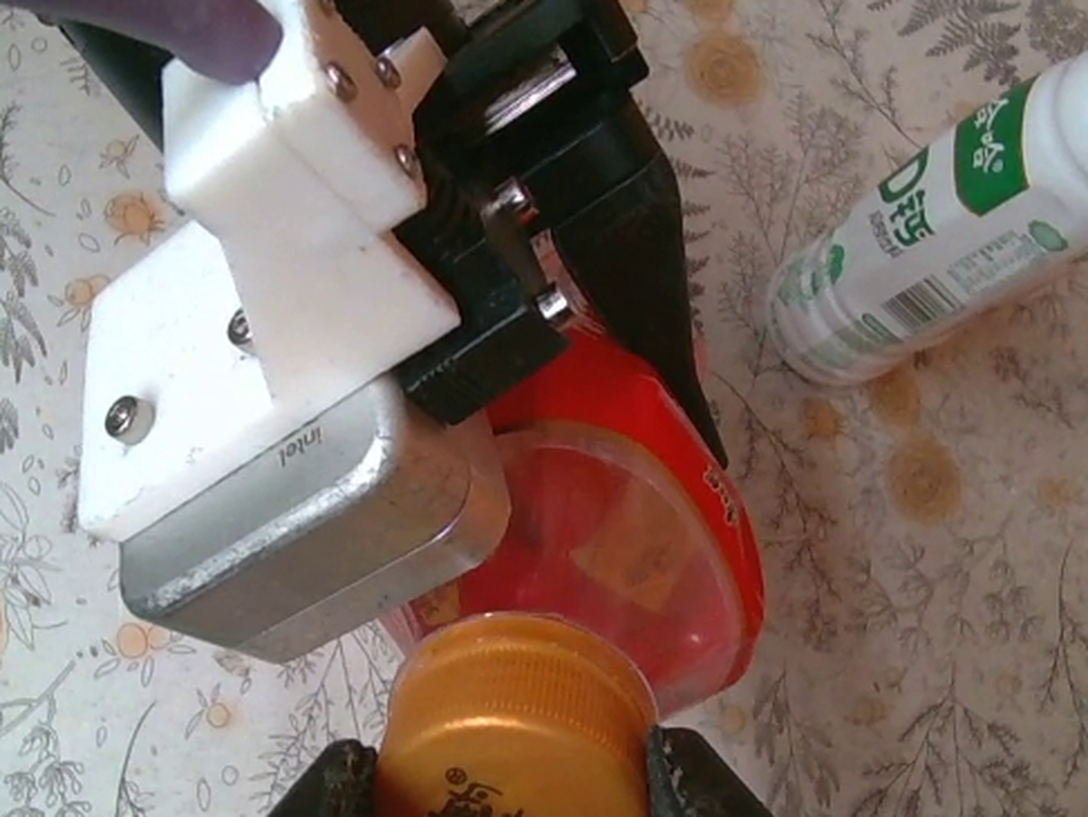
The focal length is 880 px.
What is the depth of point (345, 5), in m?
0.129
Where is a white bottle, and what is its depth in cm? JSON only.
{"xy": [1080, 155], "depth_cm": 23.5}
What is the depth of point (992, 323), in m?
0.414
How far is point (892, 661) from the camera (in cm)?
37.4
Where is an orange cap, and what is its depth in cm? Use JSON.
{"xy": [513, 802], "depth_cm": 8.3}
